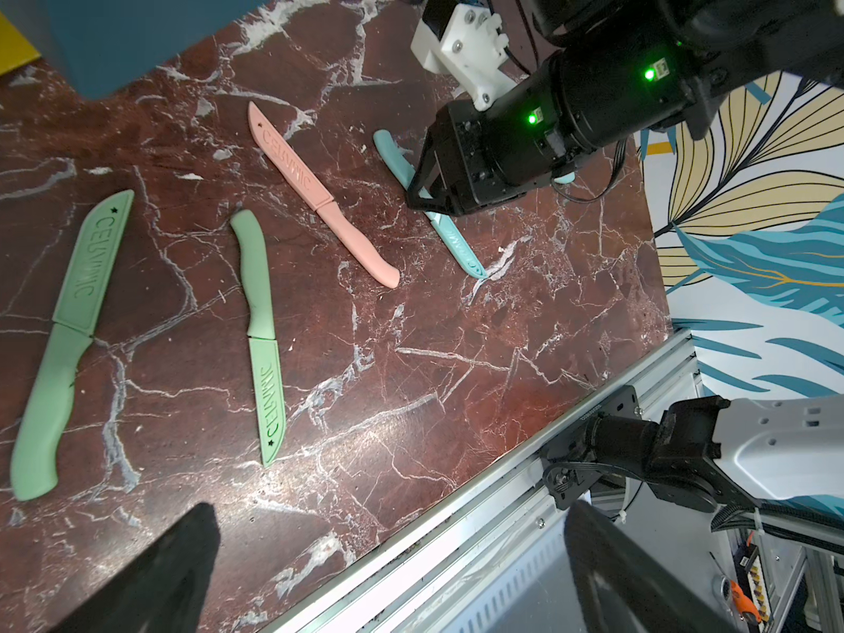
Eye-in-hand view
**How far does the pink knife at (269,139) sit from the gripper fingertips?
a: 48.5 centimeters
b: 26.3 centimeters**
b

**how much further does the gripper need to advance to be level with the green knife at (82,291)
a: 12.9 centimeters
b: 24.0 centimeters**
a

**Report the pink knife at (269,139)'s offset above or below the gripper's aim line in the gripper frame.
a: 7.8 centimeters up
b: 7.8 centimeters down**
a

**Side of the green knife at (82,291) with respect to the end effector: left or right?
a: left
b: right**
a

